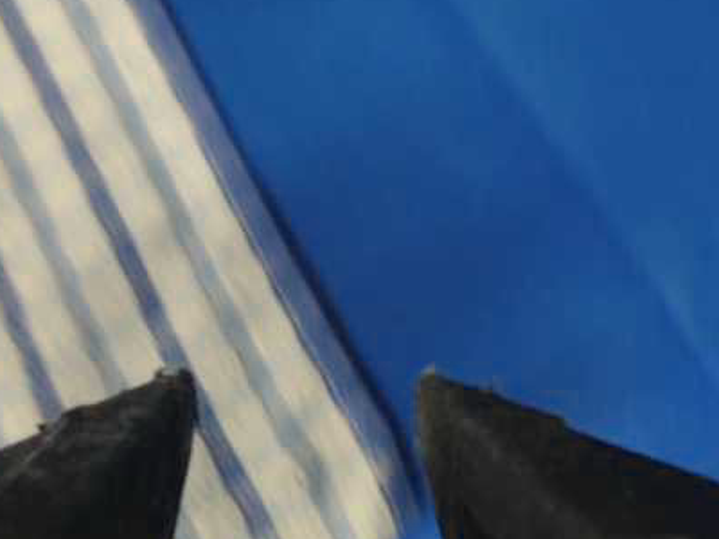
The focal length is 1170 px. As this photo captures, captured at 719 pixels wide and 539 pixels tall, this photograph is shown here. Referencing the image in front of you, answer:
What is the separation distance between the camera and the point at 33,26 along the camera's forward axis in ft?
0.834

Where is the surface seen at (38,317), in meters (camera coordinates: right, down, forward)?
(-0.067, 0.010, 0.240)

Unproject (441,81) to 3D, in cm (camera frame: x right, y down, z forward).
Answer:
(1.7, -4.0, 25.4)

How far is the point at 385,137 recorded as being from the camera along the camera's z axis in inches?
9.91

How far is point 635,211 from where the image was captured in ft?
0.813

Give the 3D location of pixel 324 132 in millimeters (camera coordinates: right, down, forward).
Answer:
(-8, -29, 252)

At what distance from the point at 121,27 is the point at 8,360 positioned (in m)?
0.076

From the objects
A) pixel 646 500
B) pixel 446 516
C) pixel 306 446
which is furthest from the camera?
pixel 306 446

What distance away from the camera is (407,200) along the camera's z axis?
0.814 feet

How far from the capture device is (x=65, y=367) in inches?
9.37

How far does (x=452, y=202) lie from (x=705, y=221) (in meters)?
0.052

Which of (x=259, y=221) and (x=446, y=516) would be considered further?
(x=259, y=221)

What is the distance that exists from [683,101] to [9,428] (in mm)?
157

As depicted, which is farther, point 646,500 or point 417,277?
point 417,277

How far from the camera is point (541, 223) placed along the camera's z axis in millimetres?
247

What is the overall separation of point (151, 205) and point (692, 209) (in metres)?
0.113

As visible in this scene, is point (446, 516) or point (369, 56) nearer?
point (446, 516)

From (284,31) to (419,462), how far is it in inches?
3.83

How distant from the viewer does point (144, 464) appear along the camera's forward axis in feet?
0.396

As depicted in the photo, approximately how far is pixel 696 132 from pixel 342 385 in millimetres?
91

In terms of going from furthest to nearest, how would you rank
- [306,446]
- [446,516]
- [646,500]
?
1. [306,446]
2. [446,516]
3. [646,500]

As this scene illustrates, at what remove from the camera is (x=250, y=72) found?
0.254 meters

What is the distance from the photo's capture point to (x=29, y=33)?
254 mm
